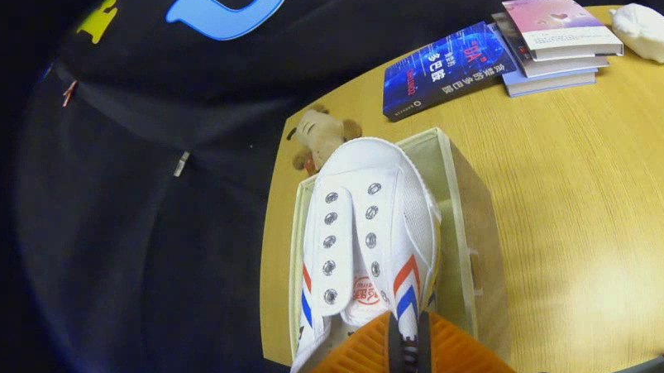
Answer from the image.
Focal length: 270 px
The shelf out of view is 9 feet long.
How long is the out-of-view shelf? The shelf is 9 feet long.
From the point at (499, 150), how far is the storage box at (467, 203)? approximately 9 inches
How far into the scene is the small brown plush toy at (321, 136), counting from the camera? approximately 23 inches
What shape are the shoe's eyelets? The eyelets are round.
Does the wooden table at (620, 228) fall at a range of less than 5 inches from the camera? no
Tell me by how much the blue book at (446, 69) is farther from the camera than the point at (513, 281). approximately 6 inches
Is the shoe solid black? No, it's mostly white.
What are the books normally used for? Reading.
